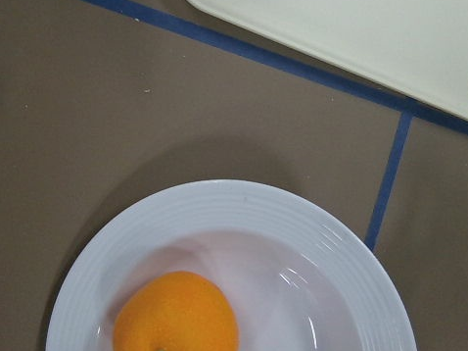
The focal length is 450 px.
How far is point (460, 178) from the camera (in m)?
0.36
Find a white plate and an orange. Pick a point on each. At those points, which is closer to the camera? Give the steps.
White plate: pixel (315, 303), depth ≈ 32.8 cm
Orange: pixel (176, 325), depth ≈ 26.8 cm
Depths: 26.8 < 32.8
Answer: orange
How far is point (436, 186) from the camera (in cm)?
35.8
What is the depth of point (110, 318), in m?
0.29
